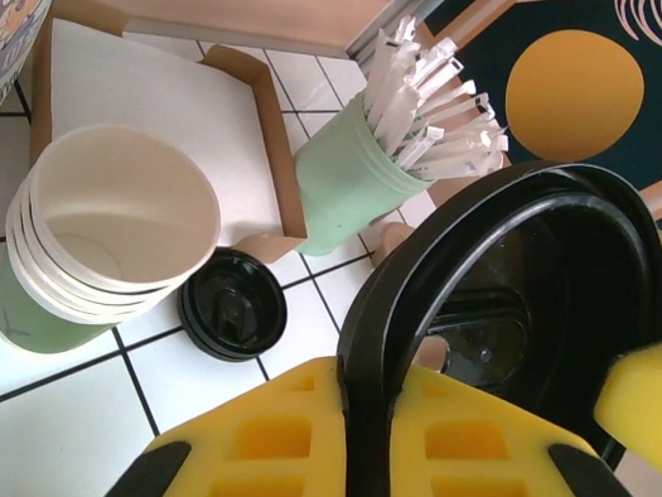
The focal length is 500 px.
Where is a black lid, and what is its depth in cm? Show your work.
Location: (231, 303)
Edges: (199, 347), (269, 271)
Apparent span = √((269 − 199)² + (347 − 271)²) = 103 px
Actual span ≈ 8.7 cm
Depth = focal length × actual span / apparent span = 500 × 8.7 / 103 = 42.2 cm
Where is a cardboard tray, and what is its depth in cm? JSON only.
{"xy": [75, 8], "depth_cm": 40.9}
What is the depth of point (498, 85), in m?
0.731
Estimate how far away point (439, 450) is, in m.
0.072
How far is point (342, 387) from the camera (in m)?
0.080
